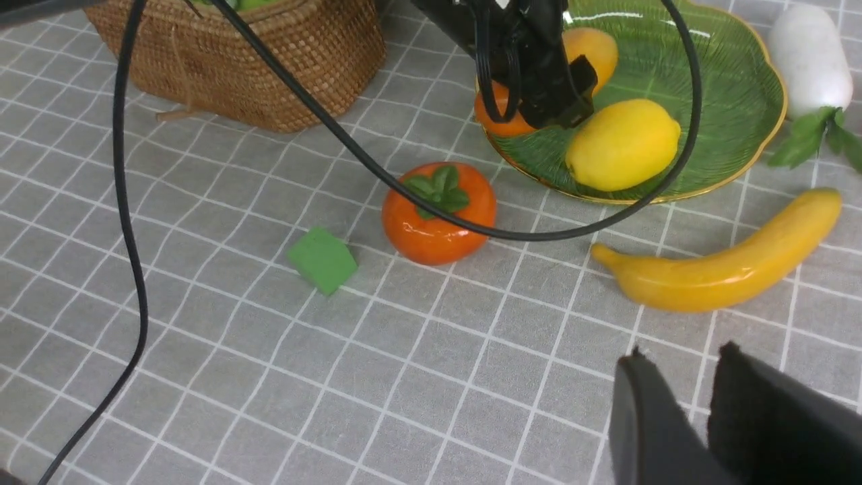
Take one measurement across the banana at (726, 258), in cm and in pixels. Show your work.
True size: about 15.3 cm
Endpoints: (619, 285), (829, 233)
Apparent size = sqrt((829 - 619)^2 + (285 - 233)^2) = 216 px
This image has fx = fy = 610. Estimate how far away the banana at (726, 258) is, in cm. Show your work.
Distance from the camera = focal length * true size / apparent size = 610 * 15.3 / 216 = 43.2 cm
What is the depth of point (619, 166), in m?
0.450
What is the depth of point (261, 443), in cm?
42.5
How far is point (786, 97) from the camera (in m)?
0.482
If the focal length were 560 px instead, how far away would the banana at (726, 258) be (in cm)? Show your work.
Distance from the camera = focal length * true size / apparent size = 560 * 15.3 / 216 = 39.7 cm
